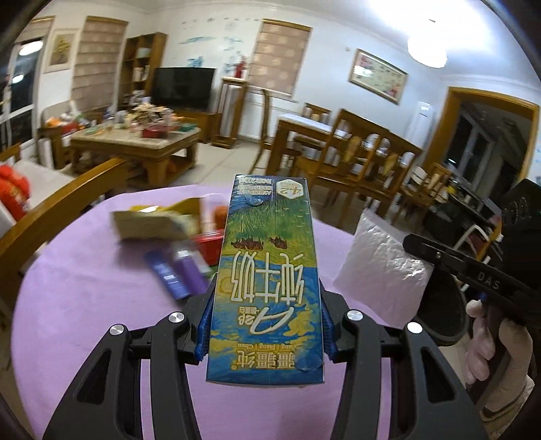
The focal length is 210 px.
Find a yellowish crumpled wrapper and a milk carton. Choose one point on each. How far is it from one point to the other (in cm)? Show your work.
Yellowish crumpled wrapper: at (152, 223), depth ≈ 25.1 cm
Milk carton: at (267, 281), depth ≈ 8.0 cm
Gap in the image plane ≈ 15.5 cm
Depth gap = 25.1 − 8.0 = 17.1 cm
Straight-line distance = √(gap in the image plane² + depth gap²) = √(15.5² + 17.1²) = 23.1 cm
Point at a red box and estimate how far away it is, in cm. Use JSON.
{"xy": [211, 245], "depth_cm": 24.1}
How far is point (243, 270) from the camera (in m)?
0.083
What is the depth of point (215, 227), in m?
0.328
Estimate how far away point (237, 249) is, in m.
0.090
